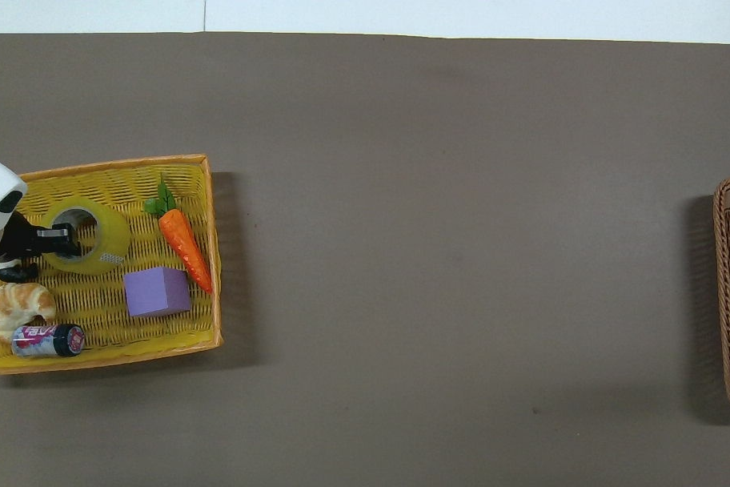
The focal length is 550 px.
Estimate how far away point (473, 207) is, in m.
0.865
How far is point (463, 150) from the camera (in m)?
0.875
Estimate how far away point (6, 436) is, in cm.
81.8
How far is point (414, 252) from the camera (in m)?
0.854
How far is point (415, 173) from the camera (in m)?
0.872
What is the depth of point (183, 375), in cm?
83.7
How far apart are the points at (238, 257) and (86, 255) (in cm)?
22.2
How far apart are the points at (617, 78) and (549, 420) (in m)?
0.554
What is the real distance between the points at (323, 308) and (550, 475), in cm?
42.9
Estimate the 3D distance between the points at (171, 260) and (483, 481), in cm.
58.2
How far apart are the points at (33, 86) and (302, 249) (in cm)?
51.8
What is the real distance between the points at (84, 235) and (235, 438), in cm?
39.2
